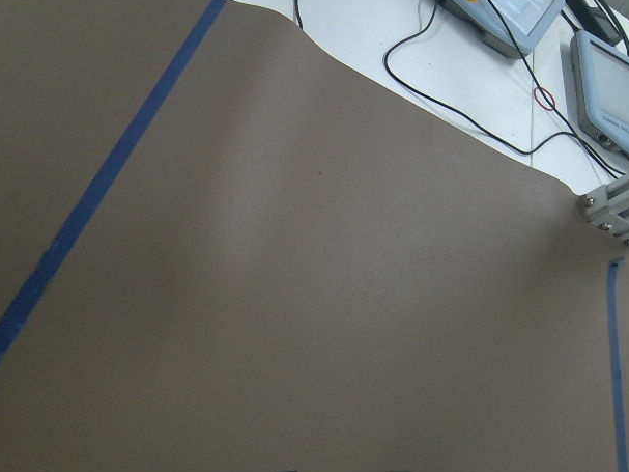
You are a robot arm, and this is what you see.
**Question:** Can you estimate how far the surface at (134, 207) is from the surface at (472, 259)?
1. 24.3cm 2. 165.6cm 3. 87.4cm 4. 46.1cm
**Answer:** 1.

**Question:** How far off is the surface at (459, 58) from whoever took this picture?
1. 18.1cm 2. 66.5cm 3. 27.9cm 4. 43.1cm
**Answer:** 2.

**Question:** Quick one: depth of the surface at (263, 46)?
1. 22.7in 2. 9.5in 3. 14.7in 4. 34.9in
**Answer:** 3.

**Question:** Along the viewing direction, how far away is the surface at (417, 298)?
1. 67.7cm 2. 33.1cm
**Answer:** 2.

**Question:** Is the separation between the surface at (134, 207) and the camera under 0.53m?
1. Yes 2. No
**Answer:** 1.

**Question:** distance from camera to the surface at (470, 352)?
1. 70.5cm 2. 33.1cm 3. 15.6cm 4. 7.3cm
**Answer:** 2.

